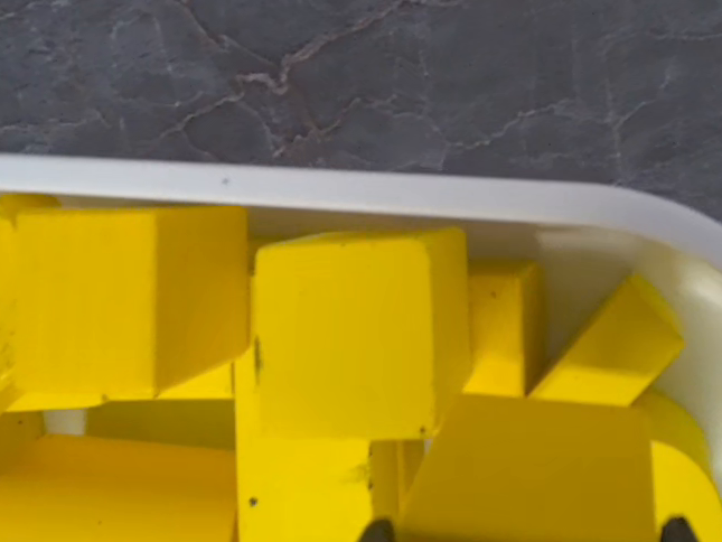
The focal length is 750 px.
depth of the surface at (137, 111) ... 21.0 cm
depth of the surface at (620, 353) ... 14.3 cm
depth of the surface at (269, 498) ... 16.9 cm
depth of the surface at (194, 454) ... 18.9 cm
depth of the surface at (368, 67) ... 18.6 cm
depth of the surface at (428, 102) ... 18.2 cm
